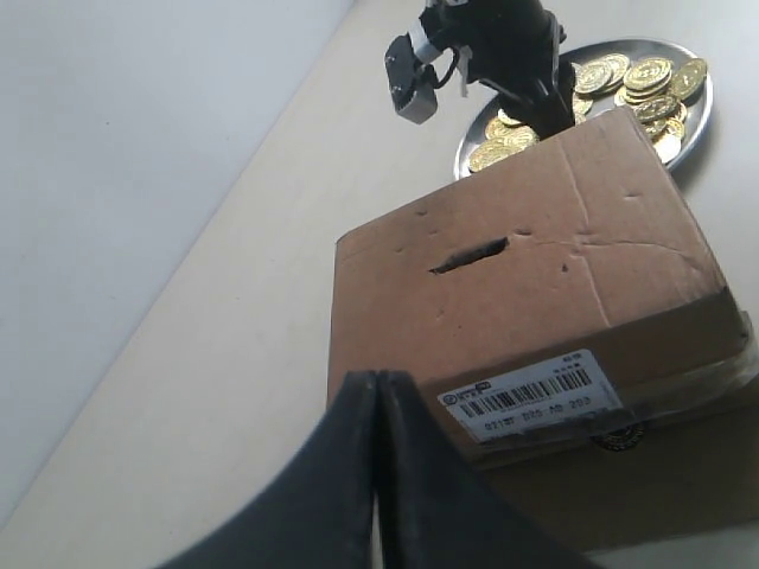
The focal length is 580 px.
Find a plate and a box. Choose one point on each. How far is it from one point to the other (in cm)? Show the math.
Plate: pixel (638, 48), depth ≈ 50.0 cm
Box: pixel (549, 295), depth ≈ 27.1 cm
Difference in the image plane ≈ 24.2 cm
Depth difference = 50.0 - 27.1 = 22.9 cm
Total distance = sqrt(difference in the image plane^2 + depth difference^2) = sqrt(24.2^2 + 22.9^2) = 33.3 cm
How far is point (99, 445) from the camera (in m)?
0.597
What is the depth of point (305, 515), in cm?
6.8
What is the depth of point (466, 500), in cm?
7.2
